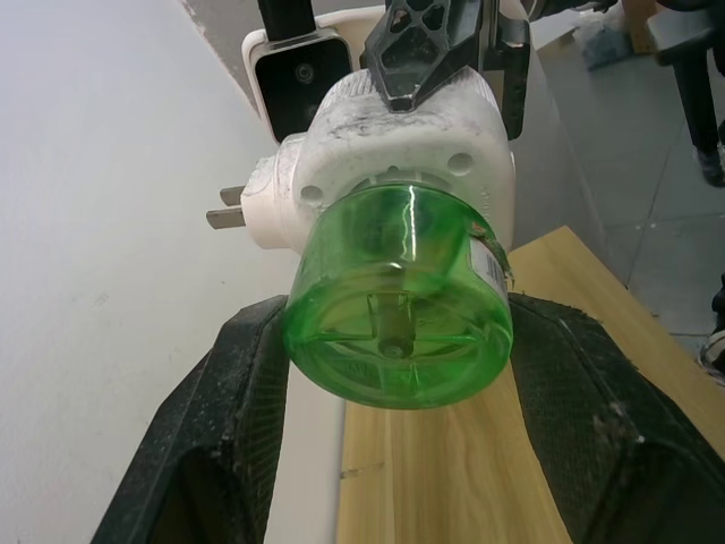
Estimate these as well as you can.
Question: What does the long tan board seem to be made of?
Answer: Wood or wood-look material

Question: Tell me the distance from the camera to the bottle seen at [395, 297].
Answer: The camera is 7.9 centimetres from the bottle seen at [395, 297].

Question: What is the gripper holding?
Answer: It is holding a white plug-in device with a clear green bottle attached.

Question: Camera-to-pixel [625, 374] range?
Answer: 6.4 centimetres from the camera.

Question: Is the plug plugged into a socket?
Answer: No, it's unplugged

